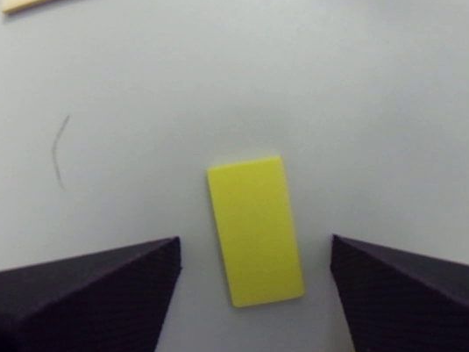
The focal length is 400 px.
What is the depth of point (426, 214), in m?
0.114
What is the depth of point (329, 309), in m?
0.115
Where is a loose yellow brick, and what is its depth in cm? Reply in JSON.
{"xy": [253, 230], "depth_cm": 11.1}
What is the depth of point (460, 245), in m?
0.114
